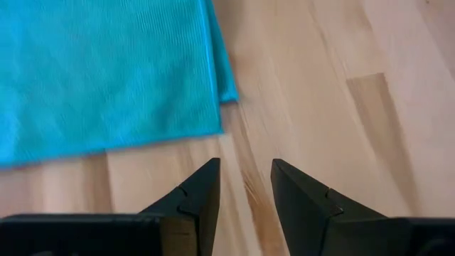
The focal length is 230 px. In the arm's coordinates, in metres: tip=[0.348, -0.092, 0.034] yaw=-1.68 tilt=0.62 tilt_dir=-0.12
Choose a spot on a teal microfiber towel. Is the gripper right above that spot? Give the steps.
Teal microfiber towel: at (117, 77)
Going straight down, the gripper lands at: (246, 175)
Gap right in the picture ≈ -0.083 m
Gap up in the picture ≈ 0.063 m
Picture right, in the arm's axes = (cos(yaw), sin(yaw)) = (cos(-1.68), sin(-1.68)) = (-0.109, -0.994)
Picture up, in the arm's axes = (-sin(yaw), cos(yaw)) = (0.994, -0.109)
Move = gap right × picture right + gap up × picture up = -0.083 × (-0.109, -0.994) + 0.063 × (0.994, -0.109) = (0.072, 0.076) m
New position = tip + move = (0.348, -0.092) + (0.072, 0.076) = (0.420, -0.016) m
Length of the move = √(0.072² + 0.076²) = 0.105 m
Lined up (within 0.02 m)? 0.105 ≥ 0.02, so no
